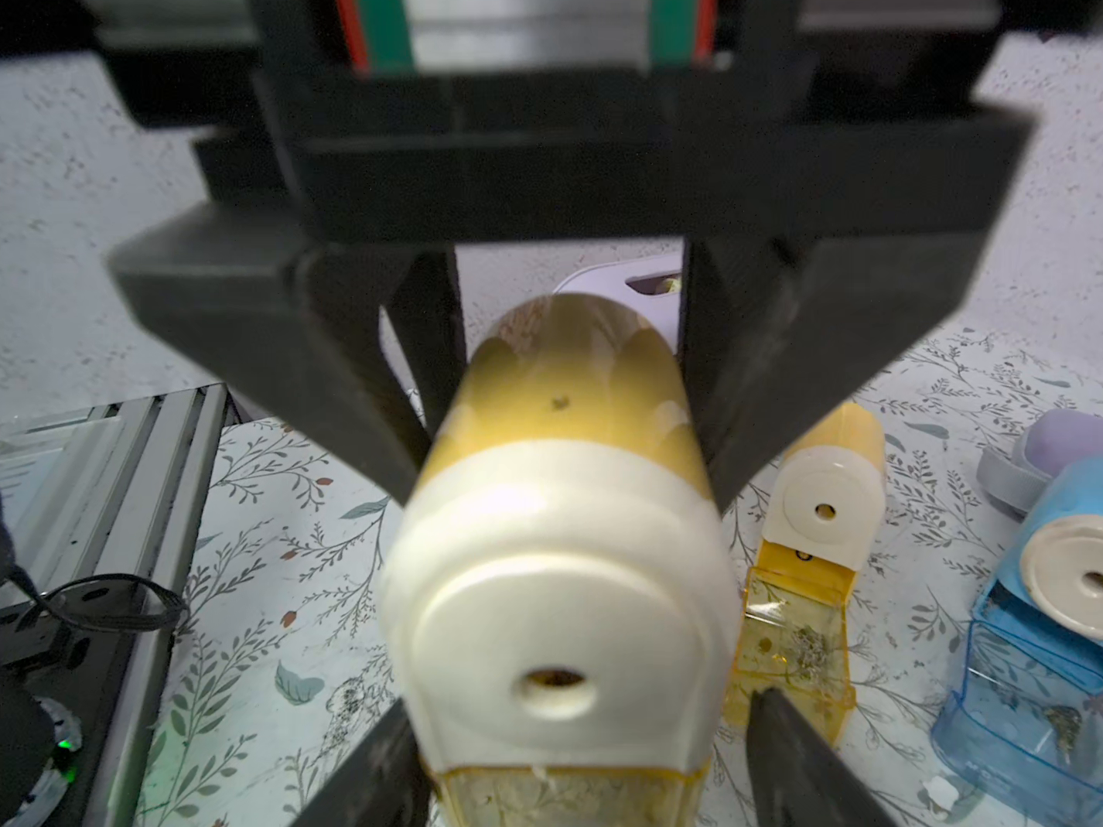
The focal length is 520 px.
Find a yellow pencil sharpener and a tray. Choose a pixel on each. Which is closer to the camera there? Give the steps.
Yellow pencil sharpener: at (556, 492), depth ≈ 5.6 cm
Tray: at (568, 813), depth ≈ 8.7 cm
Comparison: 5.6 < 8.7
Closer to the camera: yellow pencil sharpener
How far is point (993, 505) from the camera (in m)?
0.334
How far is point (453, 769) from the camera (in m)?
0.079
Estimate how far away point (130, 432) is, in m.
0.386
